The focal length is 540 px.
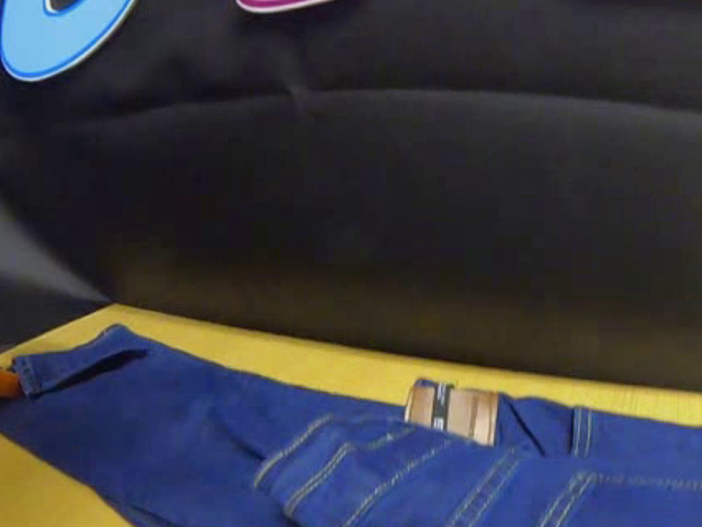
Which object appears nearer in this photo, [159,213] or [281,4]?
[281,4]

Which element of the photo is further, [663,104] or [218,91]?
[218,91]

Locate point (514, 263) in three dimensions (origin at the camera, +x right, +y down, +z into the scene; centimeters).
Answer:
(11.6, -0.1, 36.4)

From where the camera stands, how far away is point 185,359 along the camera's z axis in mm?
501

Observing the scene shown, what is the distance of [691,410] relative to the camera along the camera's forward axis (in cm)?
32.4

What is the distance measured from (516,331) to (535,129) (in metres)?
0.181

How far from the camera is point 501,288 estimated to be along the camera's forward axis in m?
0.381

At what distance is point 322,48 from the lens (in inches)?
13.71

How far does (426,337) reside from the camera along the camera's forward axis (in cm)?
44.6

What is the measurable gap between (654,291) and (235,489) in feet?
1.057

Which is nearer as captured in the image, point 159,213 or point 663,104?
point 663,104

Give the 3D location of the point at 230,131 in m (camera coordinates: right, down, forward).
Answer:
(-0.106, -0.124, 0.423)

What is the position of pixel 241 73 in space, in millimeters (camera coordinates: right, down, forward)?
(-95, -168, 389)

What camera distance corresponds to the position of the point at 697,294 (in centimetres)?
30.3

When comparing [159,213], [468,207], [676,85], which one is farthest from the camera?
[159,213]

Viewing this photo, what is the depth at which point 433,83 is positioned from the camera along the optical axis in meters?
0.327

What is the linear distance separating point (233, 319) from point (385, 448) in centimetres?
34.1

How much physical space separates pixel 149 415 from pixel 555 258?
0.358 m

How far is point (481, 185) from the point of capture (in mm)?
347

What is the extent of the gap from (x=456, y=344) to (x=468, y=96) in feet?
0.763

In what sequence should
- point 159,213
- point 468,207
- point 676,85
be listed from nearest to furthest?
point 676,85 < point 468,207 < point 159,213

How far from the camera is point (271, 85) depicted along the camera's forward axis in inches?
15.07

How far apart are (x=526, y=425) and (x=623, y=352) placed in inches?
4.58
